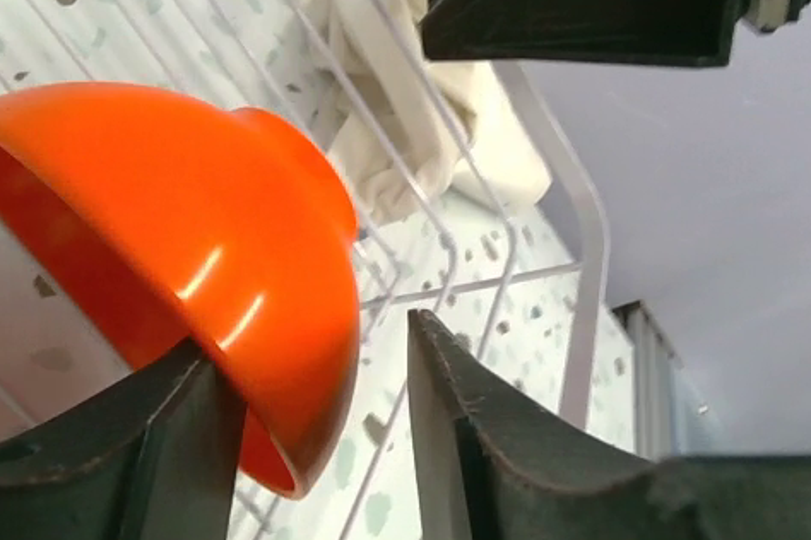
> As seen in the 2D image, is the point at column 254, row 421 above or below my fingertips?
below
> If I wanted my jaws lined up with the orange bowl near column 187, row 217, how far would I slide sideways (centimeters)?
left: 2.1 centimetres
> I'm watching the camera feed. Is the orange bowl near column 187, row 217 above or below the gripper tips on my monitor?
above
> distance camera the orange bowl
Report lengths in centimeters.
11.0 centimetres
